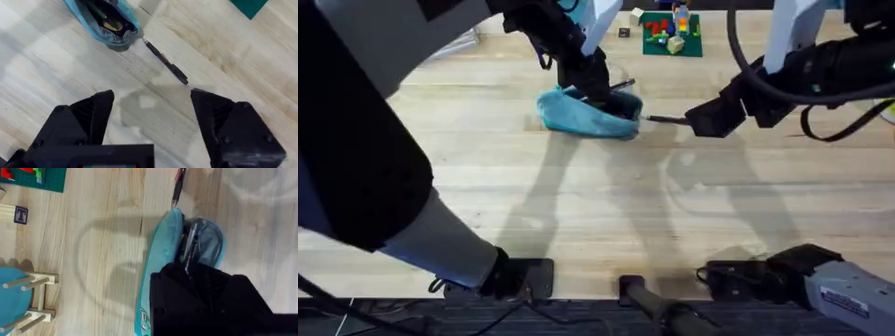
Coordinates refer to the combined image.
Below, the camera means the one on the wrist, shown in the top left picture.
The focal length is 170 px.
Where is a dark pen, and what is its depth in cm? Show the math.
Position in the image: (165, 61)
Opposite edges: (142, 37), (187, 83)
Span in pixels = √((187 - 142)² + (83 - 37)²) = 64 px
Physical span ≈ 14.4 cm
Distance = focal length × physical span / span in pixels = 170 × 14.4 / 64 = 38.2 cm
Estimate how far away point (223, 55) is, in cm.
39.2
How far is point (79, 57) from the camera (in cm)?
37.8
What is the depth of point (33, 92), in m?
0.37
